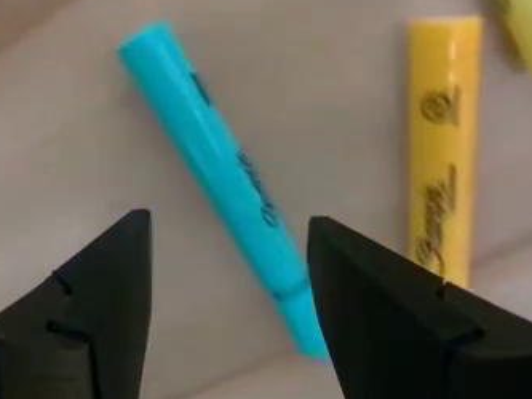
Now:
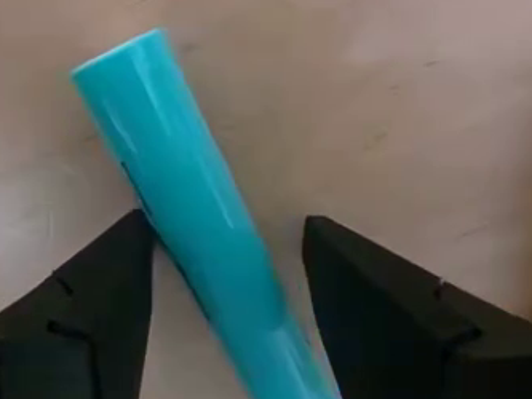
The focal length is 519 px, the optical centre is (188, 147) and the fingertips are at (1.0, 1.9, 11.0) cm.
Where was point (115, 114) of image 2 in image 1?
[146, 76]
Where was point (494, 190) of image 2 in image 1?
[368, 118]
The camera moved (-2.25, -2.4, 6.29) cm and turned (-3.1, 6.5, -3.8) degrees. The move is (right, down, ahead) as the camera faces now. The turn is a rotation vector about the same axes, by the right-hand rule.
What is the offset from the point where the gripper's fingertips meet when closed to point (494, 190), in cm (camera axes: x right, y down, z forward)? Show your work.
Match in image 1: (368, 118)
Lens distortion: small
With the camera's turn undone = (368, 118) rotated by (3.1, -6.5, 3.8) degrees = (307, 101)
Disparity in x = 307 - 494 = -187 px
Pixels from centre = 307 - 188 = 119 px
Depth = (focal length × move right - pixels from centre × move ahead) / disparity = (519 × (-2.25) - 119 × 6.29) / (-187) = (-1167.75 - 748.51) / (-187) = -1916.26 / (-187) = 10.2 cm
Right of the camera = (x - centre x) × depth / focal length = (494 - 188) × 10.2 / 519 = 6.0 cm
Down from the camera = (y - centre y) × depth / focal length = (190 - 147) × 10.2 / 519 = 0.8 cm
Offset = (right, down, depth) - fingertips = (6.0, 0.8, 10.2) - (1.0, 1.9, 11.0) = (5.0, -1.1, -0.8) cm
Between the fingers? no
